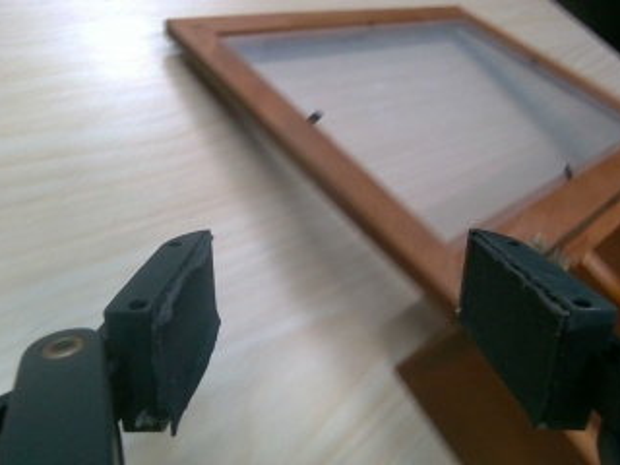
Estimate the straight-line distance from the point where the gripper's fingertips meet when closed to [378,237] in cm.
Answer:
3.7

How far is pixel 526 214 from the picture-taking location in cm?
17.0

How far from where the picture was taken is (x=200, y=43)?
0.689ft

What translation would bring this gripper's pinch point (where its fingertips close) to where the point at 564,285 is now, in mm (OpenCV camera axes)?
(37, 2, -41)

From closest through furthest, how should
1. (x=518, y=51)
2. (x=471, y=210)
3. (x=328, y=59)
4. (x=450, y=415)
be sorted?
(x=450, y=415) → (x=471, y=210) → (x=328, y=59) → (x=518, y=51)

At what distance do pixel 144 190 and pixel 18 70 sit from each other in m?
0.08

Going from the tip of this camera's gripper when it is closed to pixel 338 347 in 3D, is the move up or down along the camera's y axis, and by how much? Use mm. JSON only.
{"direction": "down", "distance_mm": 36}

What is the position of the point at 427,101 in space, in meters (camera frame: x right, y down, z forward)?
(0.077, -0.086, 0.278)

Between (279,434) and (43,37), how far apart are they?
203 mm

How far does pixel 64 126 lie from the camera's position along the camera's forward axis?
170 millimetres

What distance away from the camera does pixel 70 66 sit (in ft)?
0.62

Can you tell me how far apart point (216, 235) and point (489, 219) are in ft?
0.49

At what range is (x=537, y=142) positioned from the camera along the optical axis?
0.30 meters

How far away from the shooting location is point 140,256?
0.15 metres

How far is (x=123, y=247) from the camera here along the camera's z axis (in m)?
0.15

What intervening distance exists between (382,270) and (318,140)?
6.3cm

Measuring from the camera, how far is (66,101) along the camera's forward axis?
0.18 meters

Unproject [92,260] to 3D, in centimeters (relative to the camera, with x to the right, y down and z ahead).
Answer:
(-7.6, 1.0, 14.4)

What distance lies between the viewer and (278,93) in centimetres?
19.7

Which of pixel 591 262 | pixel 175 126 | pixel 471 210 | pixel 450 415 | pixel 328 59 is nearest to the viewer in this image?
pixel 450 415

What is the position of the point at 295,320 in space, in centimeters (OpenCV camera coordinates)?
(-0.6, 3.3, 15.8)

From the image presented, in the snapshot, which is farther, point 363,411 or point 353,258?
point 353,258

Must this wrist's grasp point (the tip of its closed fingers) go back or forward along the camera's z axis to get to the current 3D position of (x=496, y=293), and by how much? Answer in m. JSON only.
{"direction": "back", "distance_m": 0.029}

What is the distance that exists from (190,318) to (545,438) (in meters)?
0.09

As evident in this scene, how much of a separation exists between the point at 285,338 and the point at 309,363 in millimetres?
12

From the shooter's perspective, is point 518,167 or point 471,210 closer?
point 471,210
